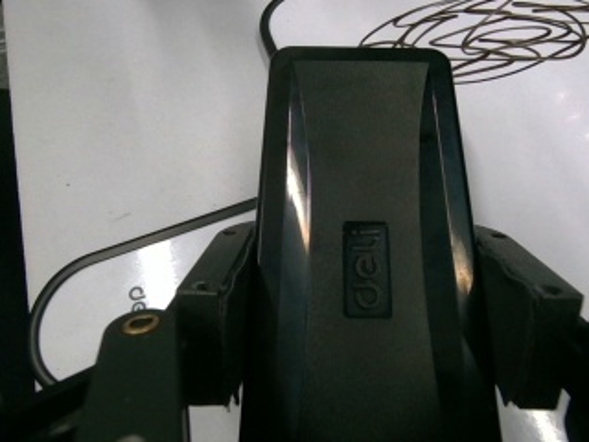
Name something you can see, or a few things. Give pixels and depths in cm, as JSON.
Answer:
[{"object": "black eraser", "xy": [361, 240], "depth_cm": 7.7}]

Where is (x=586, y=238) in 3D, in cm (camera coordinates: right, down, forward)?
(8.8, 0.5, 11.5)

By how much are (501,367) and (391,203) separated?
35 millimetres

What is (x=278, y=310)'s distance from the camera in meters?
0.075

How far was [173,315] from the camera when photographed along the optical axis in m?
0.063

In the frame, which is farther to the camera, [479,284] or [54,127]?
[54,127]

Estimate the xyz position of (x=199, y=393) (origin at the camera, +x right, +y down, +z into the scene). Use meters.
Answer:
(-0.015, 0.028, 0.066)

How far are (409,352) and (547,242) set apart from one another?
74 millimetres

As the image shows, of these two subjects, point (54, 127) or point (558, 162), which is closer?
point (558, 162)

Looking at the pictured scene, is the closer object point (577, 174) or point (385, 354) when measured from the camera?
point (385, 354)

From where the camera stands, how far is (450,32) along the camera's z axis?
14.6 cm

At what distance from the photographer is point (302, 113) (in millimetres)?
88

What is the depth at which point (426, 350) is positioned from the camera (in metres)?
0.069

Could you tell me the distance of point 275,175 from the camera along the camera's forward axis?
0.084 m

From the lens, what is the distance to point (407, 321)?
0.072 metres

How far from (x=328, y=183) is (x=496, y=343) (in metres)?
0.043

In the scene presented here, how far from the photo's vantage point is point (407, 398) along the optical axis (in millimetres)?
67

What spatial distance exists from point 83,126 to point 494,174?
0.140 meters
